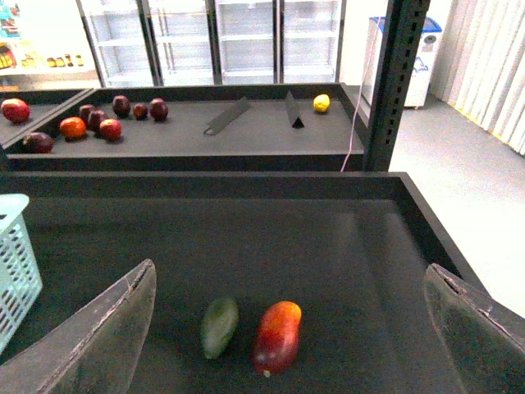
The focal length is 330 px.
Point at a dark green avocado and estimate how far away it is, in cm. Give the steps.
Position in the image: (219, 325)
Edge pixels: (206, 358), (229, 297)
Apparent span = sqrt((229 - 206)^2 + (358 - 297)^2) = 65 px
Real span ≈ 9.6 cm
Distance from the camera = focal length * real span / apparent span = 330 * 9.6 / 65 = 48.7 cm
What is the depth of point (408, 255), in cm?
67.1
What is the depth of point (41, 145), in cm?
106.2
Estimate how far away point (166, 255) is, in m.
0.683
